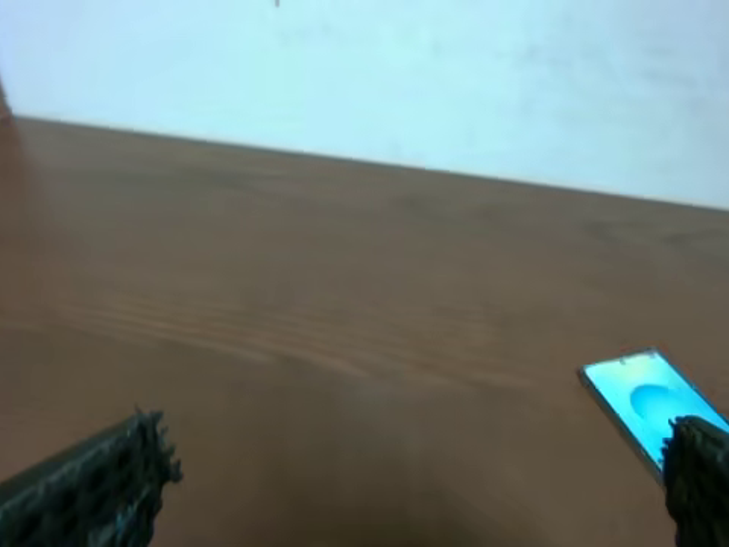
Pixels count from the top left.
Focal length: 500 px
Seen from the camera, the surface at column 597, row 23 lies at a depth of 490 millimetres.
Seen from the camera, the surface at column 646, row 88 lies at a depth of 516 millimetres.
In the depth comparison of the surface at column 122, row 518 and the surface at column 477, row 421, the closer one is the surface at column 122, row 518.
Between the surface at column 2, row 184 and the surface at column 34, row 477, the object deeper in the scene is the surface at column 2, row 184.
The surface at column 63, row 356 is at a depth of 326 millimetres.
